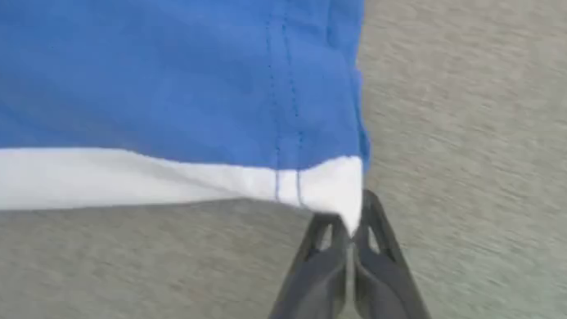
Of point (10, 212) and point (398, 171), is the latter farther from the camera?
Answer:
no
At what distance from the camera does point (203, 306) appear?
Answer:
0.124 m
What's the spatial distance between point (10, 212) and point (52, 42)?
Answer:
0.056 m
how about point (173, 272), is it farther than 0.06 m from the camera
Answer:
yes
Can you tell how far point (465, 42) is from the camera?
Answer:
0.121 m
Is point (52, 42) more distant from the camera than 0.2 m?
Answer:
no
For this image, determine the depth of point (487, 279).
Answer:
0.109 m
